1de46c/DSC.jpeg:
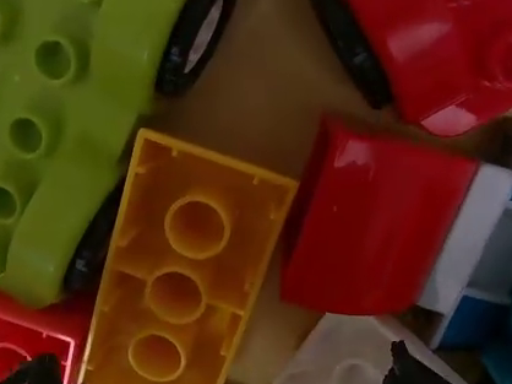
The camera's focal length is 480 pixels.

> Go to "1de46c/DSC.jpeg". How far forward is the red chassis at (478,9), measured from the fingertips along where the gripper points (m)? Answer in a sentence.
For the fingertips to be even with the red chassis at (478,9), the arm must advance 0.011 metres.
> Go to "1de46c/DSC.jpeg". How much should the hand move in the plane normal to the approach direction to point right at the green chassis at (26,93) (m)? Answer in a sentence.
The sideways and vertical offset from the gripper's axis to the green chassis at (26,93) is 0.041 metres to the left and 0.050 metres up.
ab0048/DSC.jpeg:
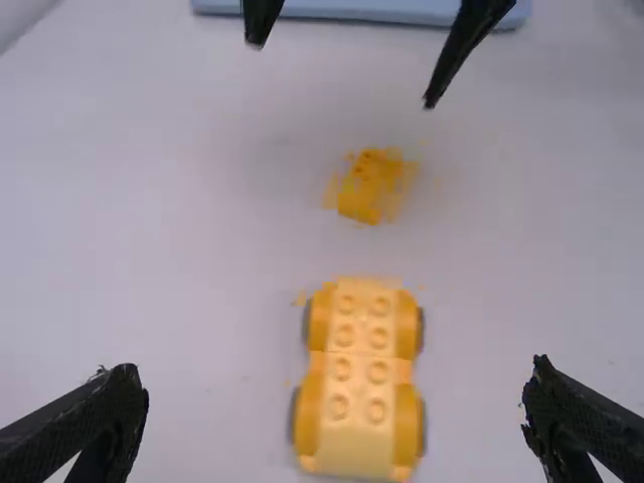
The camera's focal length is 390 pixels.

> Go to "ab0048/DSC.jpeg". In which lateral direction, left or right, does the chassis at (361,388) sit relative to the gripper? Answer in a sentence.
With the gripper as reference, the chassis at (361,388) sits to the right.
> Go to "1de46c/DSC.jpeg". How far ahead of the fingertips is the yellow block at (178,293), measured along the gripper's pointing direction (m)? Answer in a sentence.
Moving straight along its axis, the tool tip reaches the level of the yellow block at (178,293) after 0.014 metres.
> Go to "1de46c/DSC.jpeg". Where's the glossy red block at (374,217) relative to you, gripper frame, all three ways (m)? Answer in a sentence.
Measured from the fingertips in the gripper frame, the glossy red block at (374,217) lies 0.028 metres to the right, 0.032 metres up and 0.008 metres forward.
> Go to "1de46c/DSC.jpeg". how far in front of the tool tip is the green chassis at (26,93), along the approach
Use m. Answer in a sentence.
For the fingertips to be even with the green chassis at (26,93), the arm must advance 0.030 metres.
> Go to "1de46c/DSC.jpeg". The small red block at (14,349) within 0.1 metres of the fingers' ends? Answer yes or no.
Yes
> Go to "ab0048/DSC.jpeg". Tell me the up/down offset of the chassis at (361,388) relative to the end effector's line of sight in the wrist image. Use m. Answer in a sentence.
To line the gripper up with the chassis at (361,388) in its own frame, it must move 0.057 metres down.
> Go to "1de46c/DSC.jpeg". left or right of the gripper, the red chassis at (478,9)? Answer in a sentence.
The red chassis at (478,9) lies to the gripper's right.
